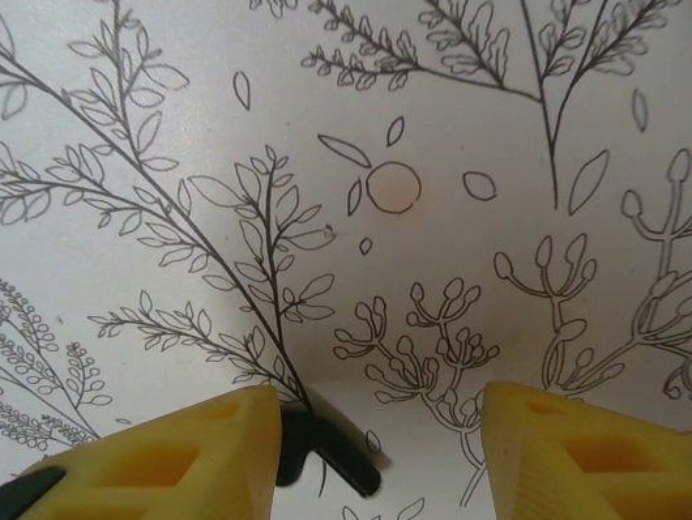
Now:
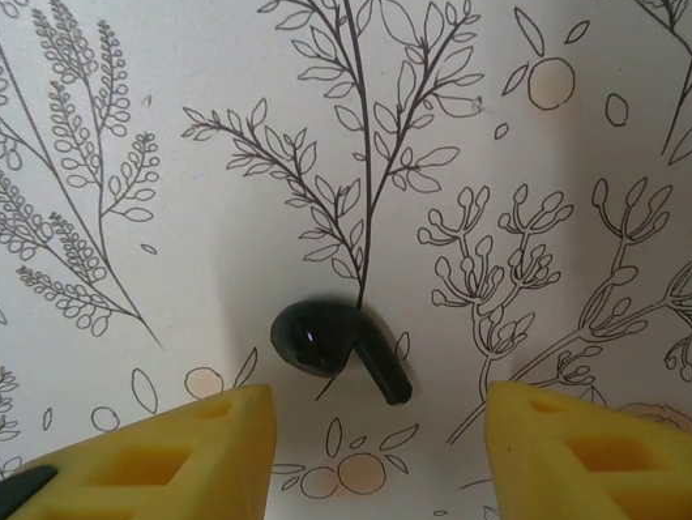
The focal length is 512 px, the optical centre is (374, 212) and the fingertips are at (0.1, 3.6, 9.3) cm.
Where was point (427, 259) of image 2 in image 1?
[355, 370]
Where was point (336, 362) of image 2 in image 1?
[289, 474]
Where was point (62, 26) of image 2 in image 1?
out of view
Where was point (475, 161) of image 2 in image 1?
[354, 279]
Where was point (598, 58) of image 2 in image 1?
[432, 145]
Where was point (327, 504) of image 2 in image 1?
out of view
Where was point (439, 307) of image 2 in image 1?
[388, 404]
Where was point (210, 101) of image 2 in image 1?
[104, 305]
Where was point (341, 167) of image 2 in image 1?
[236, 321]
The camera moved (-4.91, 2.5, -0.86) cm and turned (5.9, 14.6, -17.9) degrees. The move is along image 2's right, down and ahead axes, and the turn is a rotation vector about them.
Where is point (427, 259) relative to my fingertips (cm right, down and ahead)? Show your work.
Match in image 1: (355, 370)
Lens distortion: small
Without the rotation = (355, 370) rotated by (-5.9, -14.6, 17.9) degrees = (156, 404)
Parallax in x = 156 − 427 = -271 px
Pixels from centre = 156 − 374 = -218 px
Depth = (focal length × move right − pixels from centre × move ahead) ÷ parallax = (512 × (-4.91) − (-218) × (-0.86)) ÷ (-271) = (-2513.92 − 187.48) ÷ (-271) = -2701.4 ÷ (-271) = 10.0 cm
Right of the camera = (x − centre x) × depth ÷ focal length = (427 − 374) × 10.0 ÷ 512 = 1.0 cm
Down from the camera = (y − centre y) × depth ÷ focal length = (259 − 212) × 10.0 ÷ 512 = 0.9 cm
From the fingertips = (right, down, depth) − fingertips = (1.0, 0.9, 10.0) − (0.1, 3.6, 9.3) = (0.9, -2.7, 0.7) cm
Would closing now pinch that exact spot? no
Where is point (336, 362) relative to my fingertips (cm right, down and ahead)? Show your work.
Match in image 1: (289, 474)
Lens distortion: small
Without the rotation = (289, 474) rotated by (-5.9, -14.6, 17.9) degrees = (35, 508)
Parallax in x = 35 − 336 = -301 px
Pixels from centre = 35 − 374 = -339 px
Depth = (focal length × move right − pixels from centre × move ahead) ÷ parallax = (512 × (-4.91) − (-339) × (-0.86)) ÷ (-301) = (-2513.92 − 291.54) ÷ (-301) = -2805.46 ÷ (-301) = 9.3 cm
Right of the camera = (x − centre x) × depth ÷ focal length = (336 − 374) × 9.3 ÷ 512 = -0.7 cm
Down from the camera = (y − centre y) × depth ÷ focal length = (362 − 212) × 9.3 ÷ 512 = 2.7 cm
From the fingertips = (right, down, depth) − fingertips = (-0.7, 2.7, 9.3) − (0.1, 3.6, 9.3) = (-0.8, -0.9, 0.0) cm
Would closing now pinch that exact spot? yes
